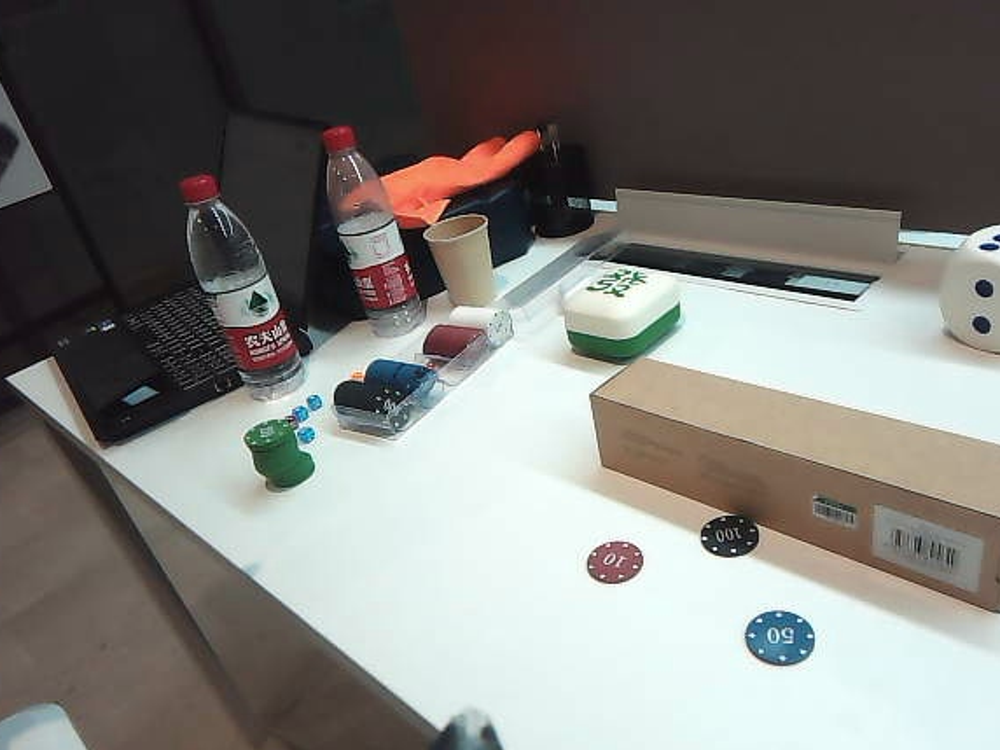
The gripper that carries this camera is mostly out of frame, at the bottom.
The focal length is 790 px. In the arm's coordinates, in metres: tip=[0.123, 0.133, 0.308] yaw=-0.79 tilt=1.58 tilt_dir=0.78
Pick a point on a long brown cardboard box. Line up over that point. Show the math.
Long brown cardboard box: at (813, 474)
Going straight down, the gripper lands: below the picture
Error right in the picture: about 0.128 m
Error up in the picture: about 0.341 m
Picture right, in the arm's axes = (cos(yaw), sin(yaw)) = (cos(-0.79), sin(-0.79)) = (0.704, -0.710)
Picture up, in the arm's axes = (-sin(yaw), cos(yaw)) = (0.710, 0.704)
Move = error right * picture right + error up * picture up = 0.128 * (0.704, -0.710) + 0.341 * (0.710, 0.704) = (0.332, 0.149) m
Goal = tip + move = (0.123, 0.133) + (0.332, 0.149) = (0.455, 0.282) m
Length of the move = sqrt(0.332^2 + 0.149^2) = 0.364 m
Lined up before the move (within 0.02 m)? 0.364 >= 0.02, so no
